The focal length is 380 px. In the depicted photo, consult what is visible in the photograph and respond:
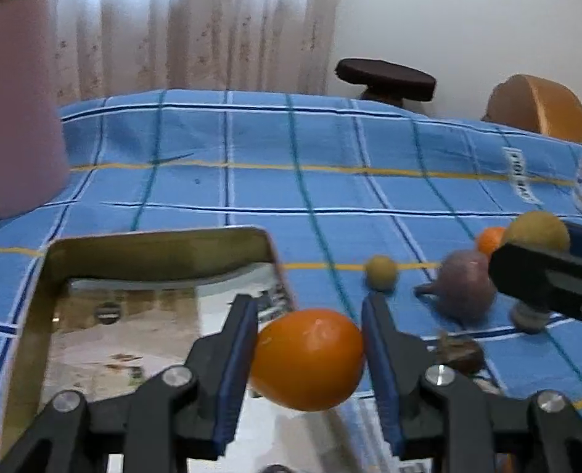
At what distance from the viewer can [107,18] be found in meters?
0.935

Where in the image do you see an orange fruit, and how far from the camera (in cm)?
[306,357], 10.8 cm

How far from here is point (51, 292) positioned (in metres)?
0.206

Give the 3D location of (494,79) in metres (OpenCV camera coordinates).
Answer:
(1.360, -1.032, 2.096)

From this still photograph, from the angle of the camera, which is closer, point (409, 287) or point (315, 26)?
point (409, 287)

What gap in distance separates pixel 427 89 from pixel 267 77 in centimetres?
90.1

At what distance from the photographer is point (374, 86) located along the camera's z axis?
198.1 cm

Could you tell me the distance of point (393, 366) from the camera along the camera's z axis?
8.3 centimetres

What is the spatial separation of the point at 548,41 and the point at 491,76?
50.2 centimetres

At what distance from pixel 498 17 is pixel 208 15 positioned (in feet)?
6.189

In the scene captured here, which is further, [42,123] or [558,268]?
[42,123]

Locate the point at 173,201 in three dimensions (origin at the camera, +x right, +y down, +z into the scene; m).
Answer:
(-0.110, -0.031, 0.341)

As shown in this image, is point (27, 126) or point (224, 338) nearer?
point (224, 338)

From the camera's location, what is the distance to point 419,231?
0.340 m

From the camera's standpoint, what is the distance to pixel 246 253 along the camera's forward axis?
0.250m

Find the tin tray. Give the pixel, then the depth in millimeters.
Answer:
(86,256), 224 millimeters

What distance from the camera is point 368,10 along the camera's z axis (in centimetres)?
218.7

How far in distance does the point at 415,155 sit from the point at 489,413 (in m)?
0.409

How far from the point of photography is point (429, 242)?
0.327 metres
